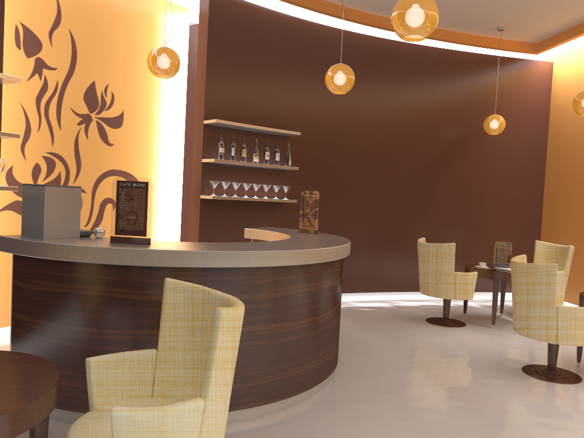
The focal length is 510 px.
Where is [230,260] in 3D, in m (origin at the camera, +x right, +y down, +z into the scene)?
(-0.37, 0.25, 3.04)

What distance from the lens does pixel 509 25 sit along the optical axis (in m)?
7.10

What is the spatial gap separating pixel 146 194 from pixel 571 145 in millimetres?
6796

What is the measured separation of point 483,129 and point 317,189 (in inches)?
116

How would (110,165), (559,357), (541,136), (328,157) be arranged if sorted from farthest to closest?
1. (541,136)
2. (328,157)
3. (110,165)
4. (559,357)

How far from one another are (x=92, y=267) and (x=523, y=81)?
24.1ft

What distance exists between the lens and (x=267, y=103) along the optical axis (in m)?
6.46

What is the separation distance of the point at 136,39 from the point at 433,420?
5143 millimetres

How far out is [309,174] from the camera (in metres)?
6.89

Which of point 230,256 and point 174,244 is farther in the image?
point 174,244

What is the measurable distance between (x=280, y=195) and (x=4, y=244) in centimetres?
389

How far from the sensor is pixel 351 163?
720cm

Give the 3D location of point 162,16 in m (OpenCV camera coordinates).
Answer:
(-1.60, -2.49, 6.23)

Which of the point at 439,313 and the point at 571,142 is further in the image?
the point at 571,142

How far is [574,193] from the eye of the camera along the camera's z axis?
746 cm

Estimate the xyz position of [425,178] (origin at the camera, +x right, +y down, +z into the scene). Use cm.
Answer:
(202, -61, 765)

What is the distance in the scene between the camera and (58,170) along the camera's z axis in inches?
211

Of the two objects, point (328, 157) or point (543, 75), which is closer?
point (328, 157)

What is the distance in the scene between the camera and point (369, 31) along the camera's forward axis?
7.27m

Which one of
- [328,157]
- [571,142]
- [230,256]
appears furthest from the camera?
[571,142]

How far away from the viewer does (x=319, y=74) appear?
687 cm

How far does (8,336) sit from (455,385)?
405 cm

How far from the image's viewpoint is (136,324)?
9.78 ft
